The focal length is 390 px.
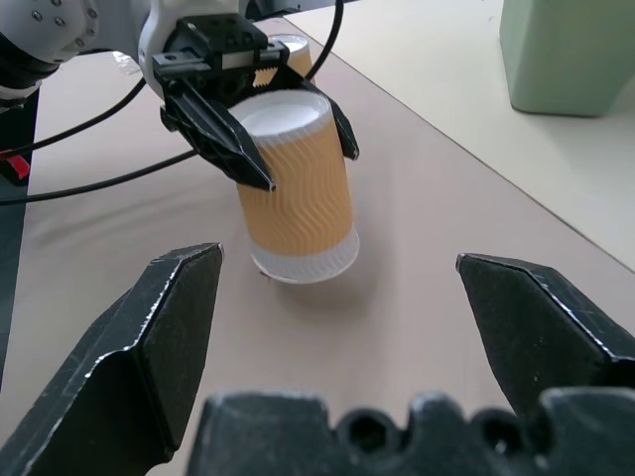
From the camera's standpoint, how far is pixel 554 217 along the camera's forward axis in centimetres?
30.4

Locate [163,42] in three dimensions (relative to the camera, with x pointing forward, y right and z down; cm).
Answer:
(20.5, -7.8, -10.3)

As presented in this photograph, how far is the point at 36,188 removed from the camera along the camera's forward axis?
0.36m

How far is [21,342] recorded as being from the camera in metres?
0.25

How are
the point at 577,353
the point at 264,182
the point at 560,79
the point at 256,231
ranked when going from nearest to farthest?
the point at 577,353
the point at 264,182
the point at 256,231
the point at 560,79

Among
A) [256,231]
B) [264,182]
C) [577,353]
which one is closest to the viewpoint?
[577,353]

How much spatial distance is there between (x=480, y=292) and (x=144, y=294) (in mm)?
73

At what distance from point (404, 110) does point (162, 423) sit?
0.43 metres

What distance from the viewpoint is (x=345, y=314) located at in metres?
0.25

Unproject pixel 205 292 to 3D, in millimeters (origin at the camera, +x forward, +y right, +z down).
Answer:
(86, -23, 12)

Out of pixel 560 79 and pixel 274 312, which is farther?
pixel 560 79

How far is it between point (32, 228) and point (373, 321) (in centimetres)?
29.0

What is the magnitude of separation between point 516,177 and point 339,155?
20.9 cm

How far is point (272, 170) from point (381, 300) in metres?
0.12

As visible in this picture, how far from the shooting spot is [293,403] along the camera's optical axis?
0.161 ft

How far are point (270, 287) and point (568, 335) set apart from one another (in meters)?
0.21

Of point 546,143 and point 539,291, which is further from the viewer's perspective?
point 546,143

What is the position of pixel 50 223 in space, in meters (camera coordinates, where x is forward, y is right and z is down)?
(0.326, -0.219, -0.011)

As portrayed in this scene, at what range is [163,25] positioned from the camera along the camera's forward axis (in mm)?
201

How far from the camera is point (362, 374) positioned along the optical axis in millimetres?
219

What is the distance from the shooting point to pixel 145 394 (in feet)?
0.20

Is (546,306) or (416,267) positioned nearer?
(546,306)

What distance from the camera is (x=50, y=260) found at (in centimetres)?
29.8
